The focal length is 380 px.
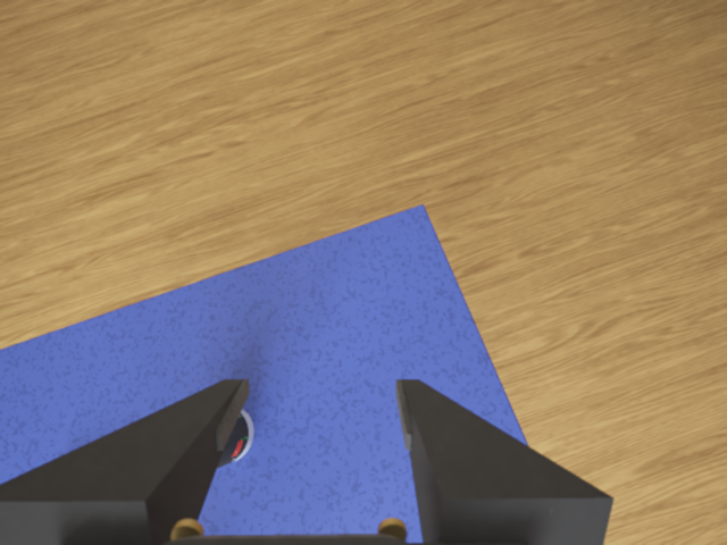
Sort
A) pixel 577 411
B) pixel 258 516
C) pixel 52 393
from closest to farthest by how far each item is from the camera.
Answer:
pixel 258 516
pixel 52 393
pixel 577 411

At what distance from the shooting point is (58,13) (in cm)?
157.4

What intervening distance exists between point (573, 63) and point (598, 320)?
0.891 m

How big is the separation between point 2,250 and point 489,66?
1754 mm

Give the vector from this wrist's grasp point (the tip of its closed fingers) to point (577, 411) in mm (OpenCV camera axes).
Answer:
(564, 319, 844)

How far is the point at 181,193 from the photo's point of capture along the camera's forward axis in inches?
49.79

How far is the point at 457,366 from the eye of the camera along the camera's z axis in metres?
0.411

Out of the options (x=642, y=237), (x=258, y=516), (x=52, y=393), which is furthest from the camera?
(x=642, y=237)

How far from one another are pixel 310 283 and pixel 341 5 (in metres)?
1.452

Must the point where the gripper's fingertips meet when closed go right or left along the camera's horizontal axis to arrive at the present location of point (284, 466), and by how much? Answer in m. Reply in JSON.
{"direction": "left", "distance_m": 0.068}

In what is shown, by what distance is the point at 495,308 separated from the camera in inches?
42.08

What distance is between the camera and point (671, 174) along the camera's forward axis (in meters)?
1.147

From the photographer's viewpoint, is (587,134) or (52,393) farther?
(587,134)

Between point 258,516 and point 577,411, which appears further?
point 577,411

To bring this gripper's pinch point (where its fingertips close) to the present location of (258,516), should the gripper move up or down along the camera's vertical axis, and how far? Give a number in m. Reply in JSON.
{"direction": "down", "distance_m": 0.207}

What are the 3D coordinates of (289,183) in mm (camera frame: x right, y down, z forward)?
(-244, -293, 1243)

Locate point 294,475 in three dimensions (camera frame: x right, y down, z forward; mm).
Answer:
(-71, 210, 392)

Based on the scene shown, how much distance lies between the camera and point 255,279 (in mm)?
459

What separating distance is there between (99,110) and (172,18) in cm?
47.9

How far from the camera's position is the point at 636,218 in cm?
111.4

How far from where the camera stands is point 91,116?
139.5cm

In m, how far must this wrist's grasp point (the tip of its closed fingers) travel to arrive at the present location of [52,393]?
0.473

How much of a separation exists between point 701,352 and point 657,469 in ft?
1.072

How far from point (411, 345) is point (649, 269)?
99.4cm

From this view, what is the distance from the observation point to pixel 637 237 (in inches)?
43.18

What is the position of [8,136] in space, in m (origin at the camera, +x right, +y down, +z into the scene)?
(-1.308, -0.500, 1.397)

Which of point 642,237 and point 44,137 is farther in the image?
point 44,137
